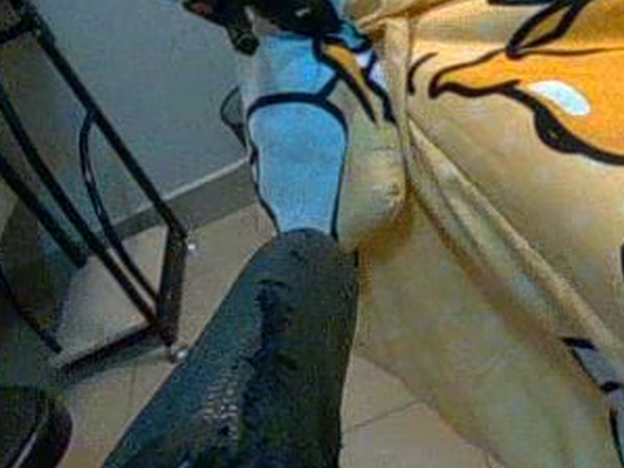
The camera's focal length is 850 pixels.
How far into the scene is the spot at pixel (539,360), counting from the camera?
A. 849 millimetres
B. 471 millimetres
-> B.
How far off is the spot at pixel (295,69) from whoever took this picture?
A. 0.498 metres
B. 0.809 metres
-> A.
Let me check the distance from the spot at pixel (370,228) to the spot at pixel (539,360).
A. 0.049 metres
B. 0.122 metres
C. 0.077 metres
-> B.
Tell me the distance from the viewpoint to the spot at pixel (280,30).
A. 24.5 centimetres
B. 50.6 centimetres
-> B.
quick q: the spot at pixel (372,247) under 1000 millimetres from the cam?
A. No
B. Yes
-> B.
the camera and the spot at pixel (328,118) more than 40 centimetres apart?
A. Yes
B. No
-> A.
